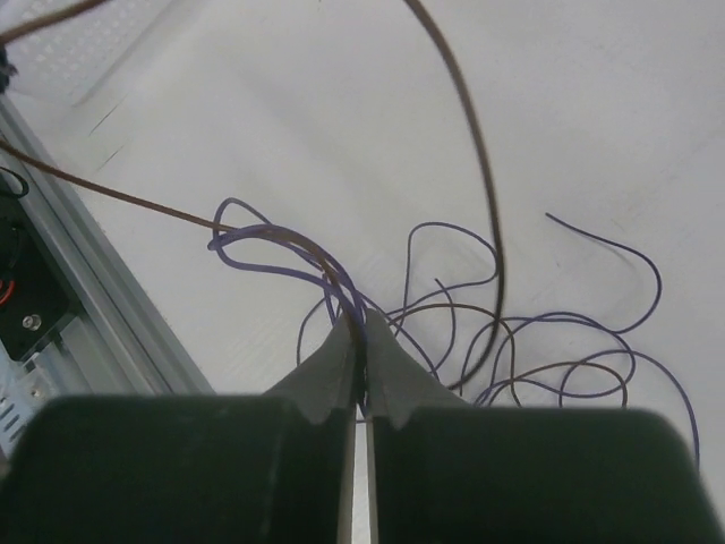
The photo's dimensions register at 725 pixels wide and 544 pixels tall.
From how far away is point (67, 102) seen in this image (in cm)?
41.2

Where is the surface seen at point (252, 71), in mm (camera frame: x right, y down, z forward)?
(-100, -172, 381)

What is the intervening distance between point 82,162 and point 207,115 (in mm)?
130

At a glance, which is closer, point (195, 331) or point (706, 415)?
point (706, 415)

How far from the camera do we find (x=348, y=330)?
0.125 metres

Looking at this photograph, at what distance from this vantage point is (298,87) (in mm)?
366

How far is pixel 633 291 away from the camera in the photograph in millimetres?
272

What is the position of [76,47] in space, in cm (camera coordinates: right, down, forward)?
(-25.4, -19.4, 38.2)

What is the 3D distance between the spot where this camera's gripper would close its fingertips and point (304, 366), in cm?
5.3

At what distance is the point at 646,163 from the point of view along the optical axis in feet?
0.949

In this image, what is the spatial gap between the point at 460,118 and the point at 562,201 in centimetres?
9.5

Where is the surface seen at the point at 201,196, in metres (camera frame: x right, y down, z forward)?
(-0.136, -0.061, 0.361)

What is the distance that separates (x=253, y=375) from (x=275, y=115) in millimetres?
209

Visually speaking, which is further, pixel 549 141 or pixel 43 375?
pixel 43 375

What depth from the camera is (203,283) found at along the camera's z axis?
0.340 meters

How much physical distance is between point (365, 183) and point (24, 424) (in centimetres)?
32.8

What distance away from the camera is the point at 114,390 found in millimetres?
332

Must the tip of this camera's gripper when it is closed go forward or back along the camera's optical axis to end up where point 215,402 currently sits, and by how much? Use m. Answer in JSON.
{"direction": "back", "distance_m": 0.114}

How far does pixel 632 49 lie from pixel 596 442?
1.204 ft

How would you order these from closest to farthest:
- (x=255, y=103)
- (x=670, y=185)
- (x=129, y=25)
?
(x=670, y=185), (x=255, y=103), (x=129, y=25)

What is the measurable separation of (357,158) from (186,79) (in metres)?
0.187

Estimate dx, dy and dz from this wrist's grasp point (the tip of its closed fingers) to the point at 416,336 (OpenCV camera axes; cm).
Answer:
(3.4, 2.5, 14.5)

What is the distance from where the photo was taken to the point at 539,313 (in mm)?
280

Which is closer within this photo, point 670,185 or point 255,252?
point 670,185

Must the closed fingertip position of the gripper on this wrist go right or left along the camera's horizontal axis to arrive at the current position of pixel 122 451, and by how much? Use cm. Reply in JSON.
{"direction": "left", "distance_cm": 1.7}

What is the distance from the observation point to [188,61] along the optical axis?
40.1 centimetres

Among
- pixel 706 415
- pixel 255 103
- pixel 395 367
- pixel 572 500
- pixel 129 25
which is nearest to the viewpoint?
pixel 572 500
